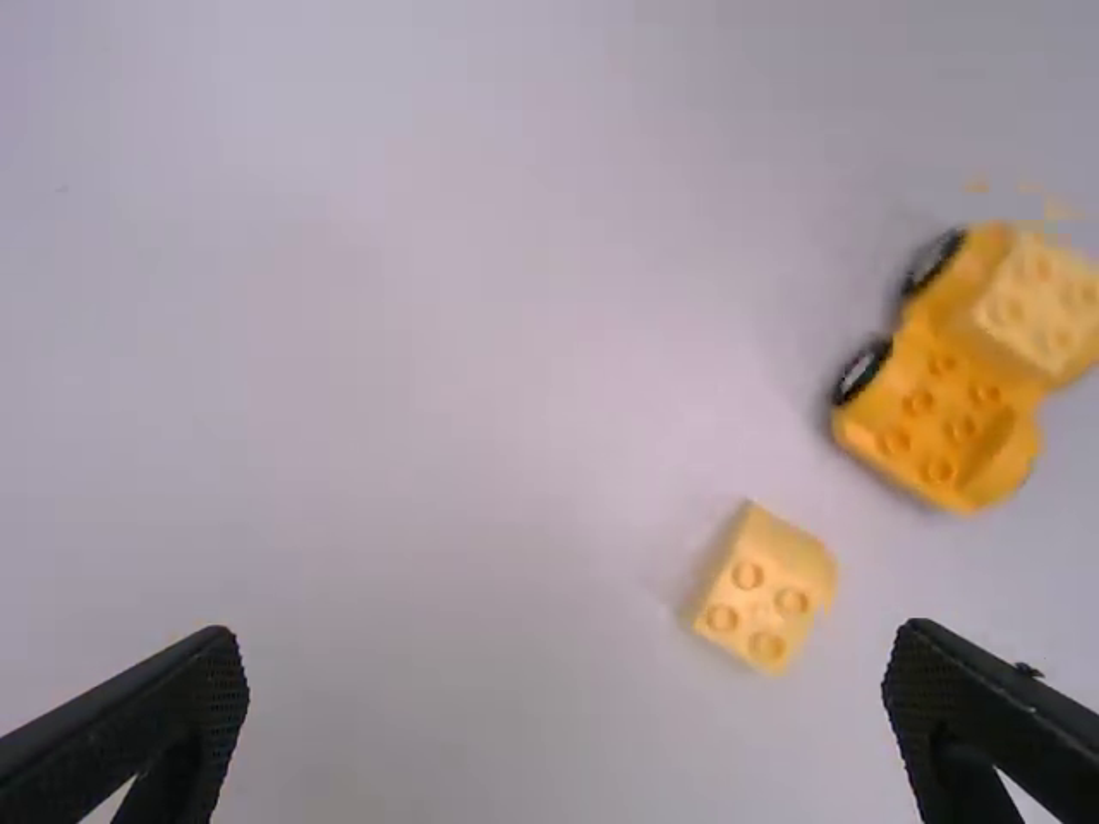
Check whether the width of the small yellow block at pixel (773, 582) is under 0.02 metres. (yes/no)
No.

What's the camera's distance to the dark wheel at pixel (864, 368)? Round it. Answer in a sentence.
The camera is 0.22 metres from the dark wheel at pixel (864, 368).

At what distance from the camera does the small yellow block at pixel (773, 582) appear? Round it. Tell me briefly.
Close to 0.20 metres.

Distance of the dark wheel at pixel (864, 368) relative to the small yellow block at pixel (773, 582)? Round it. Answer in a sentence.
It comes to 0.07 metres.

